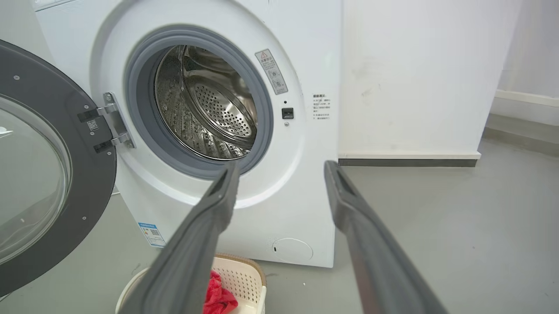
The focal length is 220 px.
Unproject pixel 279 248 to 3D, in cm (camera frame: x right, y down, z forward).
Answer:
(0.6, 26.5, 61.2)

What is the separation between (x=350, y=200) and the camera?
0.085 metres

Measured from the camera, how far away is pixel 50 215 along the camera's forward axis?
1.373 ft

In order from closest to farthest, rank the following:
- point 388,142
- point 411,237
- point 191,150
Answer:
point 191,150
point 411,237
point 388,142

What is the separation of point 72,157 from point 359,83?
964 millimetres

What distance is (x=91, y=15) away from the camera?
391 mm

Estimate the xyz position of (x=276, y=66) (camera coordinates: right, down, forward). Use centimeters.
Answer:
(-0.1, -16.0, 39.0)

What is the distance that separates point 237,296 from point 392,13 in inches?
42.26

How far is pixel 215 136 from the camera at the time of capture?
83.1 centimetres

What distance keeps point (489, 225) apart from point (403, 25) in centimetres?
78.1

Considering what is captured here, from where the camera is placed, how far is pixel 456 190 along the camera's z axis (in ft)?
2.887

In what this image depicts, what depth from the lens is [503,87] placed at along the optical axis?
124.3 centimetres

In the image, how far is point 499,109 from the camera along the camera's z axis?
1340 mm

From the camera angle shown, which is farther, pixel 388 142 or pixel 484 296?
pixel 388 142

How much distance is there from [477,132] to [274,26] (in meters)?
1.080

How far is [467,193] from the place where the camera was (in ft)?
2.808

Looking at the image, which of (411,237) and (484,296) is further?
(411,237)

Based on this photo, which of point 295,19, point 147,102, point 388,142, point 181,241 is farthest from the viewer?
point 388,142

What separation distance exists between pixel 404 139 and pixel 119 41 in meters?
1.092

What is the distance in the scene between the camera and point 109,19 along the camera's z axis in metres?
0.396

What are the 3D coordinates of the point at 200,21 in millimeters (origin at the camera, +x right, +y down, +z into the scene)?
(-134, -235, 375)

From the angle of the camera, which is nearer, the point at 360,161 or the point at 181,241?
the point at 181,241

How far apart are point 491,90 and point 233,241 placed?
3.762 ft
